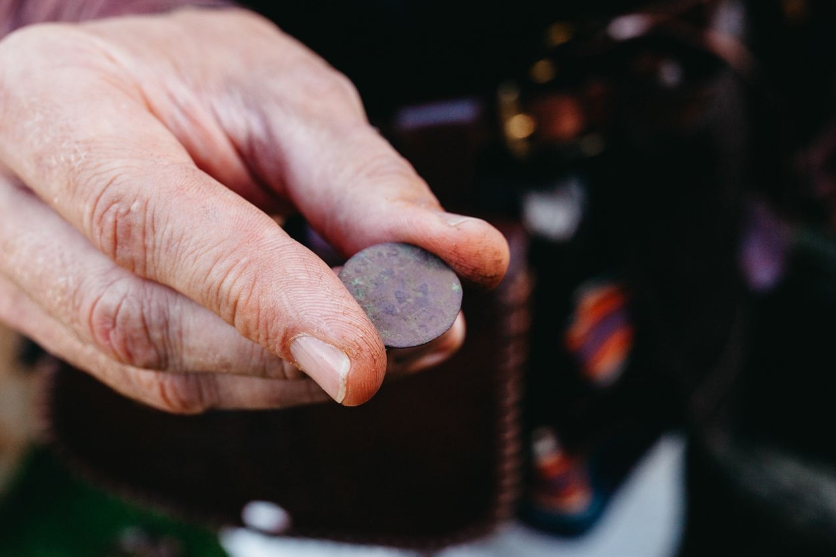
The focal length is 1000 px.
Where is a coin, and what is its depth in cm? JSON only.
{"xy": [403, 293], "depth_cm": 17.9}
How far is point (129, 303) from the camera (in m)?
0.179
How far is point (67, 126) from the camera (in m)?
0.173
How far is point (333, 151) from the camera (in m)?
0.189
